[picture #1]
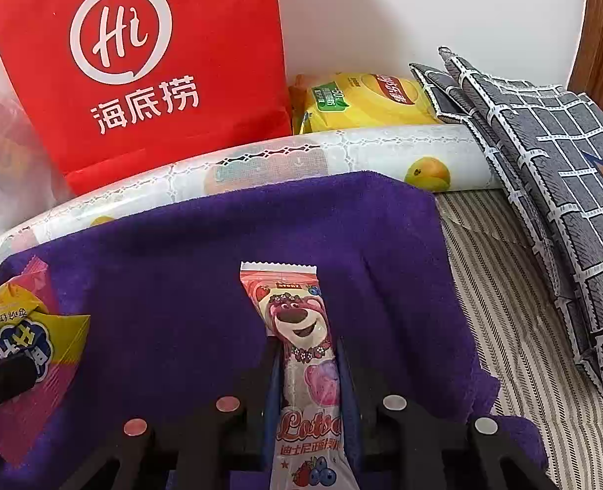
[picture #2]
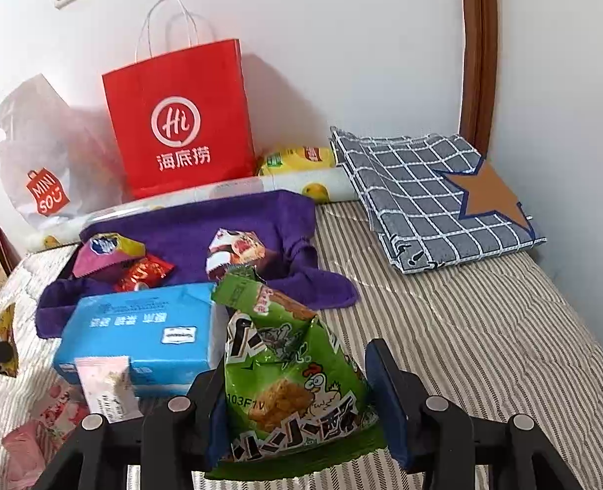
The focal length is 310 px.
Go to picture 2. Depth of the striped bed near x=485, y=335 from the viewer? Roughly 250 millimetres.
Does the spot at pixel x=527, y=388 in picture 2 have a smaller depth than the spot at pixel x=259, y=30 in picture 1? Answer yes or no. No.
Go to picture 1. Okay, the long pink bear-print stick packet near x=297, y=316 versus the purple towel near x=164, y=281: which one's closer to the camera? The long pink bear-print stick packet.
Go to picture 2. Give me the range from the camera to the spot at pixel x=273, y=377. Roughly 81 millimetres.
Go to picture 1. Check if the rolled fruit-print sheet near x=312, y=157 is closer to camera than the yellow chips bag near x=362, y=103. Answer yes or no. Yes.
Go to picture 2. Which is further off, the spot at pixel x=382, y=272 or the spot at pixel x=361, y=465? The spot at pixel x=382, y=272.
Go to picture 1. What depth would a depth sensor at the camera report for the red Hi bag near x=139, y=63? Roughly 168 millimetres.
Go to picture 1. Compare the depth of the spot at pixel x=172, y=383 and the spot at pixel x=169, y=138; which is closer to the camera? The spot at pixel x=172, y=383.
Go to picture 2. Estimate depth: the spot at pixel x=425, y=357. Roughly 241 millimetres.
